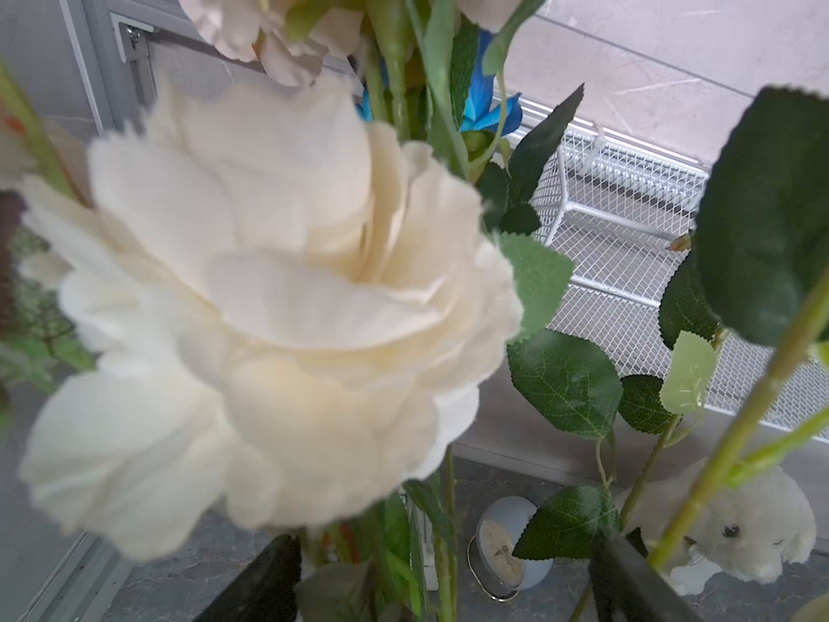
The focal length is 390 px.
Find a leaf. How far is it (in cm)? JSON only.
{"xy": [561, 369], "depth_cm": 19.5}
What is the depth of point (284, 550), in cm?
8.7
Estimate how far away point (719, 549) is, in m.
0.398
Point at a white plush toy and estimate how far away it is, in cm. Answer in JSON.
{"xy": [757, 530], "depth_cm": 38.1}
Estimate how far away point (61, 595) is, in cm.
37.6
